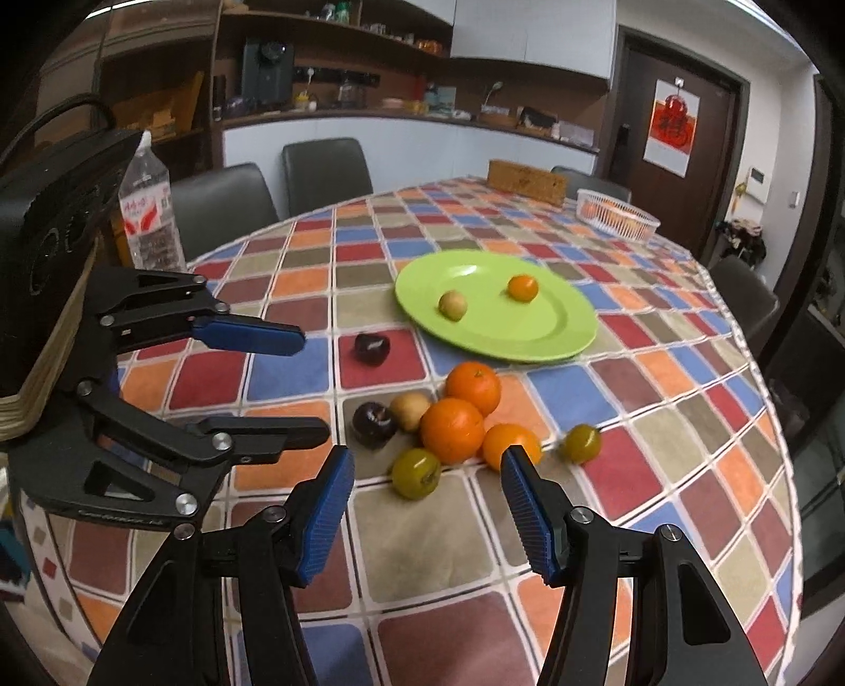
Compared with the green plate at pixel (550, 327), is the separate green fruit at pixel (415, 473) on the right or the left in the picture?

Left.

is the green plate at pixel (550, 327) closer to the camera than the white basket at pixel (600, 210) or farther? one word please

Closer.

Someone wants to drag the white basket at pixel (600, 210) to the separate green fruit at pixel (415, 473). Do they drag it right or left in the picture?

Left.

What vertical direction in the picture is the white basket at pixel (600, 210) from the separate green fruit at pixel (415, 473), up or down?

Up.

